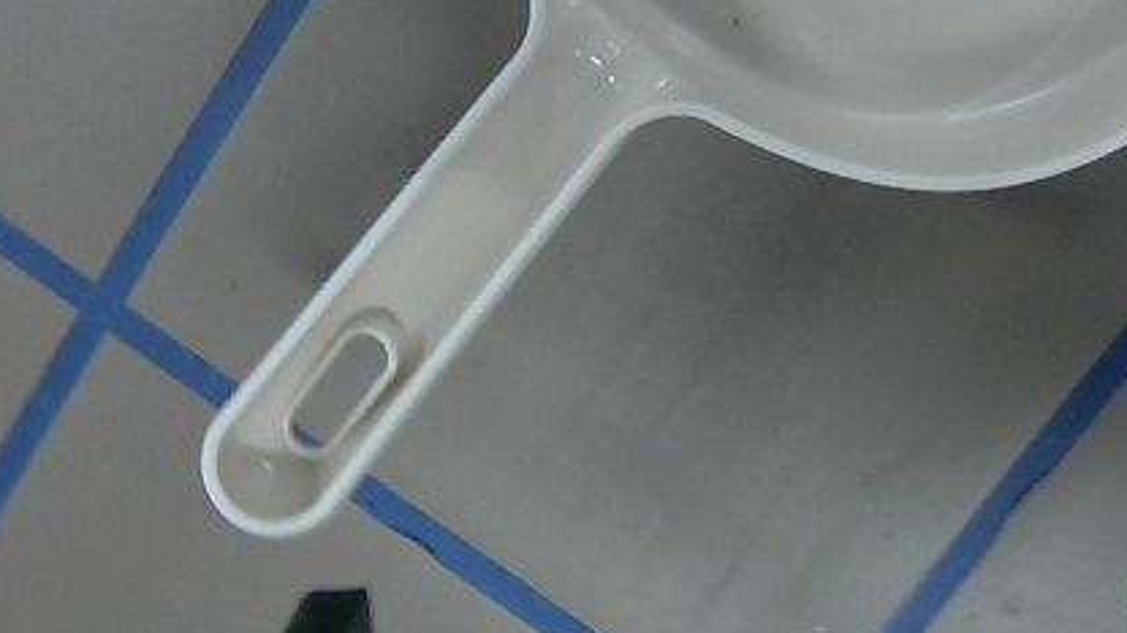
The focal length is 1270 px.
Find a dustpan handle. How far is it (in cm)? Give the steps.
Position in the image: (484, 202)
Opposite edges: (230, 520), (603, 57)
Span in the image = √((603 - 230)² + (520 - 57)²) = 595 px
Real span ≈ 12.7 cm
Depth = focal length · real span / span in the image = 1270 · 12.7 / 595 = 27.1 cm
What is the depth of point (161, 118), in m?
0.350
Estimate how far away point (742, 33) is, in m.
0.331
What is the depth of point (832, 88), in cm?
33.2
